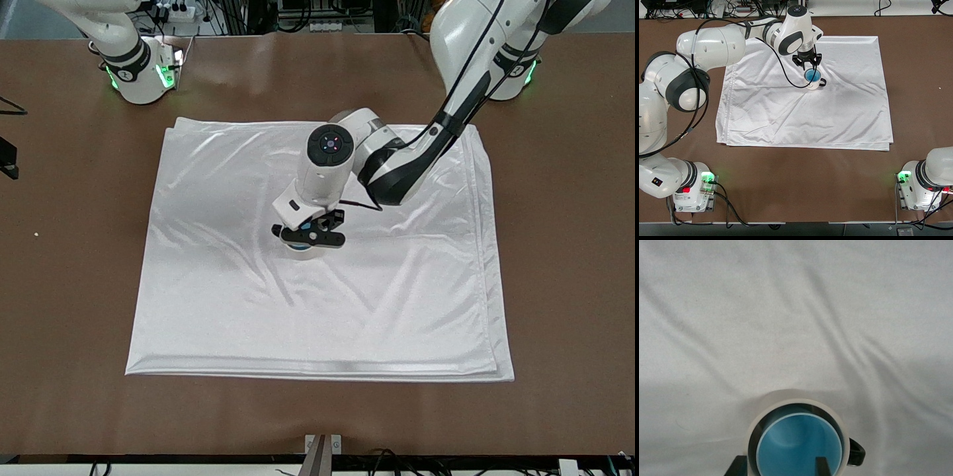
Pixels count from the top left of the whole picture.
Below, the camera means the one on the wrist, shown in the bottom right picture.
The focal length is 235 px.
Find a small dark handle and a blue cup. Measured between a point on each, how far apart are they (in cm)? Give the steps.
Small dark handle: at (856, 453), depth ≈ 26.9 cm
Blue cup: at (796, 452), depth ≈ 26.4 cm
Difference in the image plane ≈ 6.9 cm
Depth difference = 26.9 - 26.4 = 0.5 cm
Straight-line distance = √(difference in the image plane² + depth difference²) = √(6.9² + 0.5²) = 6.9 cm
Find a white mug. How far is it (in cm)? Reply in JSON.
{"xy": [795, 406], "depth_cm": 21.1}
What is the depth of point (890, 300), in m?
0.285
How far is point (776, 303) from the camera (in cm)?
26.8
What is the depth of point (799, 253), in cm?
26.4
